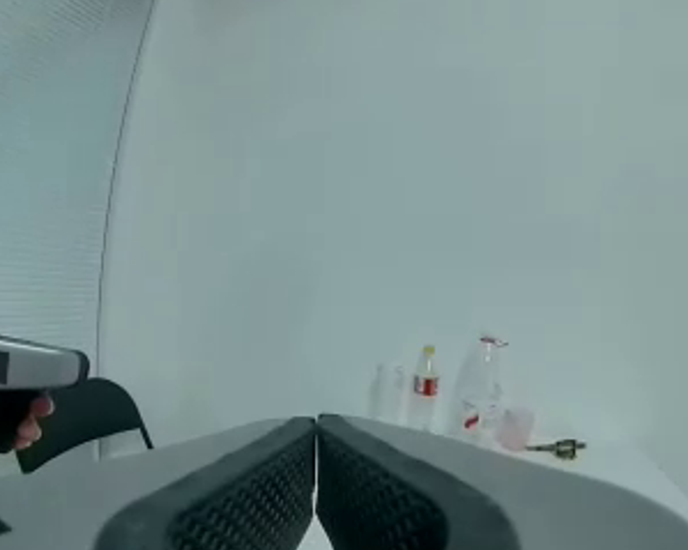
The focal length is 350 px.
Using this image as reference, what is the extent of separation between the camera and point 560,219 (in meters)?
0.843

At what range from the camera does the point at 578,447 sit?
0.778 metres

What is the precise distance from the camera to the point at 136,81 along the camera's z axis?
1043 millimetres

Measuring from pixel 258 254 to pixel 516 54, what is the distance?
1.042 m

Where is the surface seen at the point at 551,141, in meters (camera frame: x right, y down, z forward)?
(0.583, -0.362, 0.851)

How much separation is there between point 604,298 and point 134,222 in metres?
1.487

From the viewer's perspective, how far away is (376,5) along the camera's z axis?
103.0 cm

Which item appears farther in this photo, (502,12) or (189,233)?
(189,233)

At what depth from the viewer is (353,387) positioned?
3.311ft

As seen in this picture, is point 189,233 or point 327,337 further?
point 189,233

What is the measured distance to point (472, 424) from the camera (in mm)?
792

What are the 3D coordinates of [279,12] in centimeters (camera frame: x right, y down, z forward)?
(-25.2, -105.8, 116.3)

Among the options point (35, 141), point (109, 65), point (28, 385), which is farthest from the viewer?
point (109, 65)

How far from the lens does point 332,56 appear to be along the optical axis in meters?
1.076

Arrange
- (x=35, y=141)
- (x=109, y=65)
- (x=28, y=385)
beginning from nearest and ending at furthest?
(x=28, y=385) → (x=35, y=141) → (x=109, y=65)

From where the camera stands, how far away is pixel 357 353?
1.009 metres

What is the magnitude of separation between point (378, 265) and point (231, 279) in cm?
52.1

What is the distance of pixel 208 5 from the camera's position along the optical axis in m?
1.281

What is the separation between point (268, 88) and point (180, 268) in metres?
0.760

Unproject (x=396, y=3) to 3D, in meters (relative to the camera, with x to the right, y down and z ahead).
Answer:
(0.198, -0.945, 1.006)

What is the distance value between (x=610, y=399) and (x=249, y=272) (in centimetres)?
113.9

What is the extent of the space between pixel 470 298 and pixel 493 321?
0.087m

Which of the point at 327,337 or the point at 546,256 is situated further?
the point at 327,337
